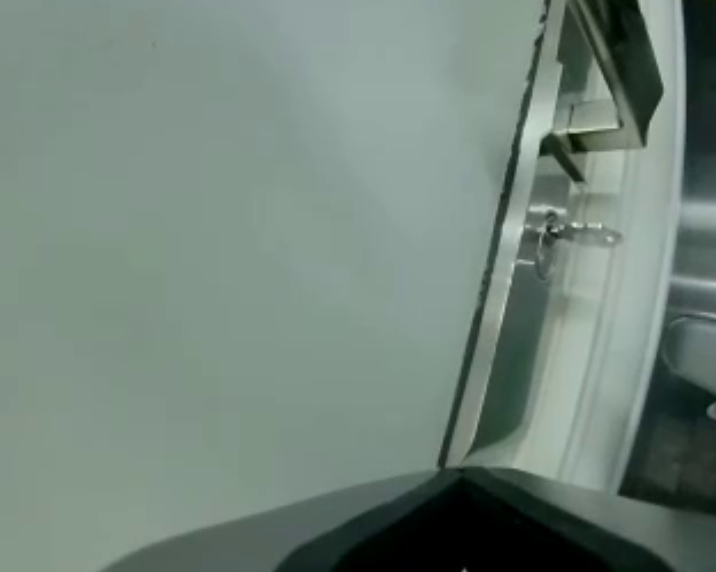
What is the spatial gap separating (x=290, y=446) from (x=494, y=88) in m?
0.180

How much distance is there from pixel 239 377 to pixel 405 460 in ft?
0.280

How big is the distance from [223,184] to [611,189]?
0.766ft

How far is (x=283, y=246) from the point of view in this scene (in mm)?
106

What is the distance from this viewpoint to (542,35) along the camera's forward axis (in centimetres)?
16.6

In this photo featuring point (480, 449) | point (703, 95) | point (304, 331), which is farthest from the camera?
point (703, 95)

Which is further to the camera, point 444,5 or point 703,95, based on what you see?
point 703,95

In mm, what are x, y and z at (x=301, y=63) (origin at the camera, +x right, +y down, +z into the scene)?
(-20, -68, 100)

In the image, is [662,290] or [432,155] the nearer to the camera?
[432,155]

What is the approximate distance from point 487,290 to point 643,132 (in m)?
0.121

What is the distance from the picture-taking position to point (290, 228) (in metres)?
0.107

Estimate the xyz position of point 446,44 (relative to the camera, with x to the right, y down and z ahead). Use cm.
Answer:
(3.2, -10.4, 12.9)

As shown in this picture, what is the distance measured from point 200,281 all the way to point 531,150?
16.3cm

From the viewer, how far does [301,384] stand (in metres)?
0.114

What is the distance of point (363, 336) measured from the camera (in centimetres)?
12.6

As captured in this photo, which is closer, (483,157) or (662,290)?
(483,157)

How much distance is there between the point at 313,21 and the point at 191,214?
70 millimetres

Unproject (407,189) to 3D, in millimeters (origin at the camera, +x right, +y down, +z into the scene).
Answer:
(18, -37, 129)

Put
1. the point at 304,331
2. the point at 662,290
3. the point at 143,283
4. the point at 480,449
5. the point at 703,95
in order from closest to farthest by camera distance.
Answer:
the point at 143,283, the point at 304,331, the point at 480,449, the point at 662,290, the point at 703,95

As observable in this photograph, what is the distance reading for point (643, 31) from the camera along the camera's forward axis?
8.9 cm

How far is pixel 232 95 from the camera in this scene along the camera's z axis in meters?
0.092

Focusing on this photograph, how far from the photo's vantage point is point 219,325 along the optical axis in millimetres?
98

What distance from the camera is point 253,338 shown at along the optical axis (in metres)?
0.104
